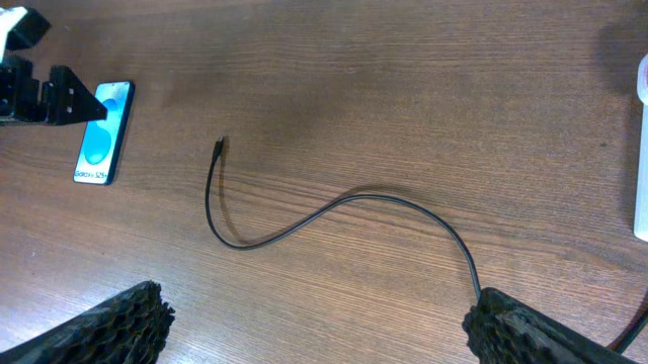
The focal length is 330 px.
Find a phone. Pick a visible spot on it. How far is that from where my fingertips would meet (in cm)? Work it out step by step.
Where the fingertips would meet: at (320, 301), depth ≈ 9.5 cm
Phone: at (95, 168), depth ≈ 47.7 cm
Ahead = object depth − fingertip depth = 47.7 − 9.5 = 38.2 cm
Right of the fingertips ≈ -32.9 cm
Down from the fingertips ≈ -5.3 cm
Total distance = √(ahead² + right² + down²) = √(38.2² + (-32.9)² + (-5.3)²) = 50.7 cm
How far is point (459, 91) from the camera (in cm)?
33.9
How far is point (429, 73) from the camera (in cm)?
35.4
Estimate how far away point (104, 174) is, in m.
0.467
